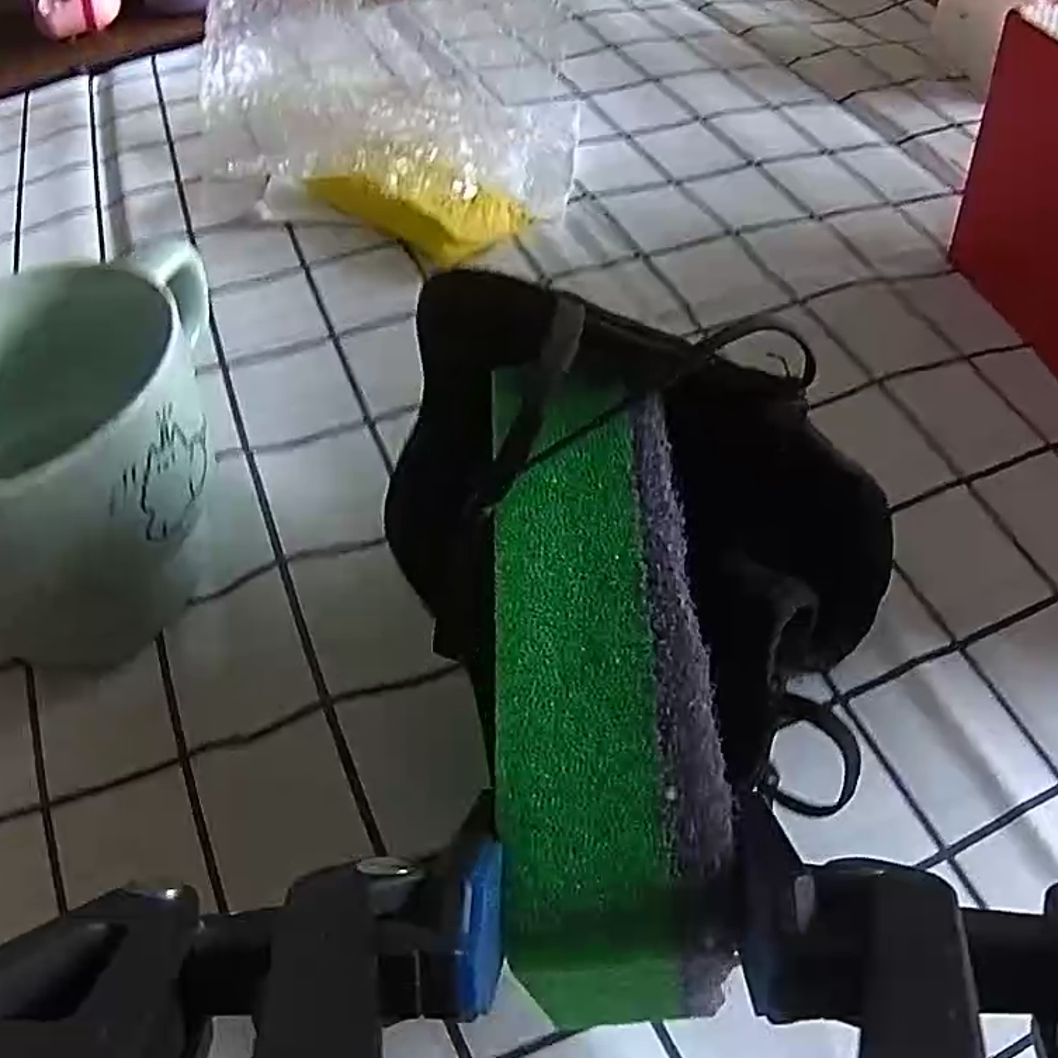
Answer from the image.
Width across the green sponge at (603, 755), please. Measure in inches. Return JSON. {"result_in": 1.2}
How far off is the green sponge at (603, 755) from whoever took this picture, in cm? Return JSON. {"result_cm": 14.6}
